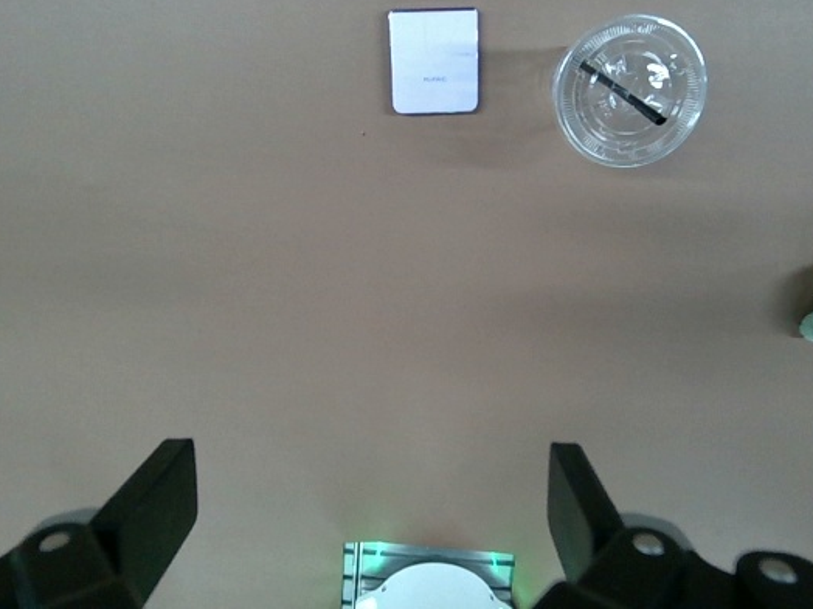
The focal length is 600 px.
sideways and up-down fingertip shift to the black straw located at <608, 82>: 13.9 centimetres right / 13.5 centimetres up.
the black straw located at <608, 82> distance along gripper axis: 24.6 centimetres.
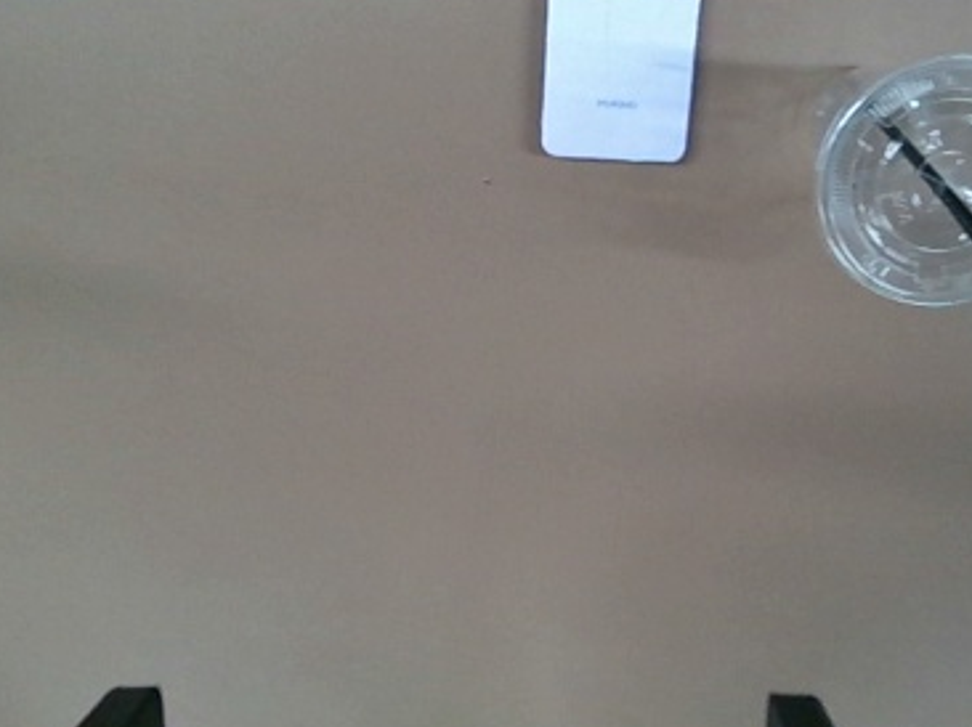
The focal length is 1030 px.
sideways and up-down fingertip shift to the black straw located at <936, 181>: 16.5 centimetres right / 9.6 centimetres up.
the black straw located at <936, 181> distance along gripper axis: 24.4 centimetres.
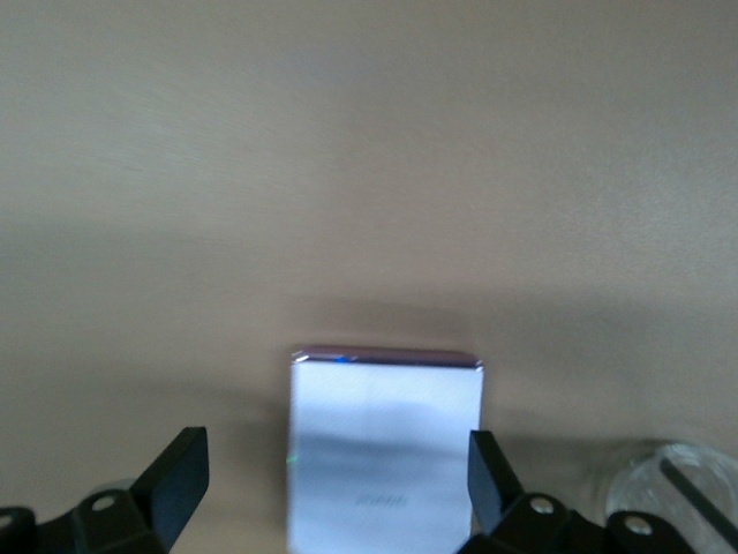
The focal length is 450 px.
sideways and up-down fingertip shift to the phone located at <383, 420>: 1.6 centimetres right / 0.1 centimetres up.
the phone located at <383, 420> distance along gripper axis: 1.5 centimetres.
